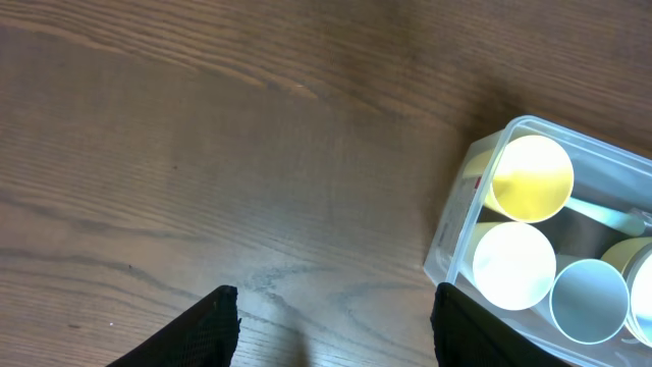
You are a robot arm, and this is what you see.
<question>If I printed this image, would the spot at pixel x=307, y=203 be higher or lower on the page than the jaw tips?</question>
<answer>higher</answer>
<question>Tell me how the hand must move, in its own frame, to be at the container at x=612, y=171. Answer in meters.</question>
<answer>right by 0.282 m, then down by 0.060 m, then forward by 0.227 m</answer>
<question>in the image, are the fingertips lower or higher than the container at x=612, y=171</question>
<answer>lower</answer>
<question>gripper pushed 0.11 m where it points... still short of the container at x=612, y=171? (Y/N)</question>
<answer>Y</answer>
